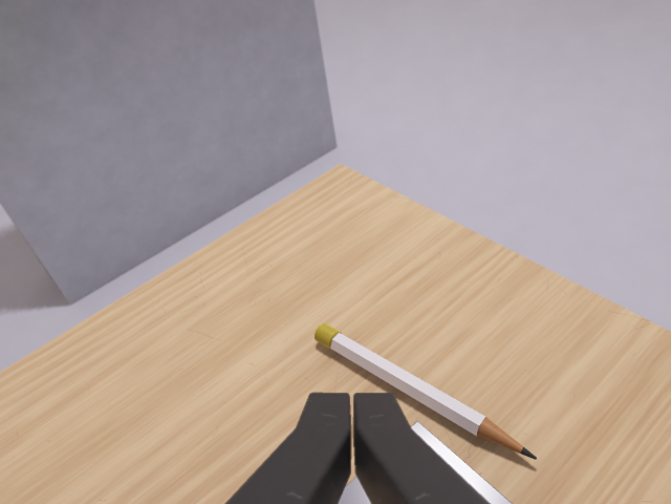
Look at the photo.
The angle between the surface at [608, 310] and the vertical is 90 degrees.
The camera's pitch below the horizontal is 41 degrees.
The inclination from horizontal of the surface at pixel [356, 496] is 0 degrees.
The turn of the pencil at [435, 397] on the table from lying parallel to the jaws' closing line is 40 degrees.
